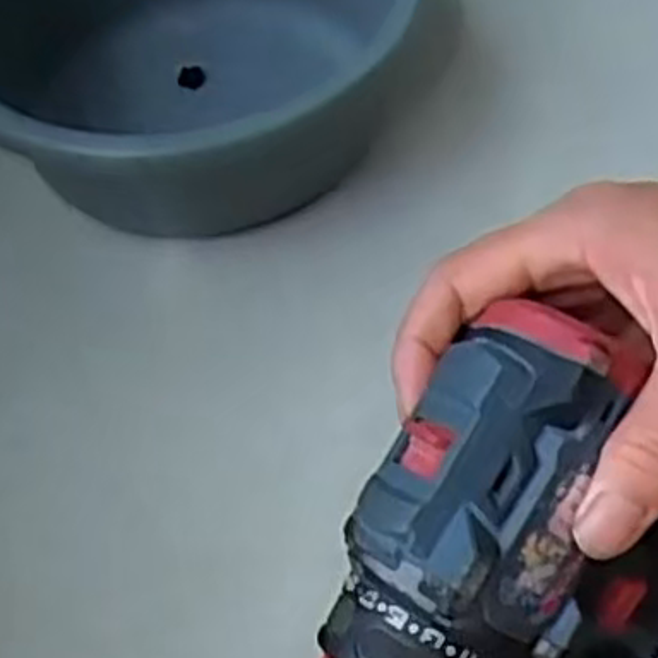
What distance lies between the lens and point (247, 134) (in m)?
0.575

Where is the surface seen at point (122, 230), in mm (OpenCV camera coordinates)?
(-121, -58, 684)

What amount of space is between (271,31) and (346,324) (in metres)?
0.251

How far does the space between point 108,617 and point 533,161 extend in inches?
14.98

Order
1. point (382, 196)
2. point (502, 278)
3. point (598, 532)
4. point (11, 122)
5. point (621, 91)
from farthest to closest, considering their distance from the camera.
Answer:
point (621, 91) > point (382, 196) > point (11, 122) > point (502, 278) > point (598, 532)

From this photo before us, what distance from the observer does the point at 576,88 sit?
76.3 cm

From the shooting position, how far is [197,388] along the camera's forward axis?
62.6 cm

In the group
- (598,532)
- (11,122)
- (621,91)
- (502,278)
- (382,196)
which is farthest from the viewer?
(621,91)

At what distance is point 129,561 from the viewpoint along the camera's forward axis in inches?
22.38

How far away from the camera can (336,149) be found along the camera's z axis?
0.625 m

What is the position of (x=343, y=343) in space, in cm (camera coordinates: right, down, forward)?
(0.8, 0.8, 63.7)

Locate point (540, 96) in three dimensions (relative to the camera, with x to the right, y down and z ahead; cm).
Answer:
(13.6, -14.9, 73.6)

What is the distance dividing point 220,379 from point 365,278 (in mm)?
102

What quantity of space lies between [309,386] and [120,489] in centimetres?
11.2

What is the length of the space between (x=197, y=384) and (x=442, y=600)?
1.258ft

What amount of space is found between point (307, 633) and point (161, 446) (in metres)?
0.140

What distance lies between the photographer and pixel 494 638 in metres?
0.266

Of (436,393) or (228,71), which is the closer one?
(436,393)

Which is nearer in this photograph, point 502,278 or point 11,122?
point 502,278

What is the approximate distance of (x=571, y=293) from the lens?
0.300 m

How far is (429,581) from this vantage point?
26.3cm

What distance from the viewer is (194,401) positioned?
24.55 inches

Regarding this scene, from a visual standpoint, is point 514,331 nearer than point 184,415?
Yes
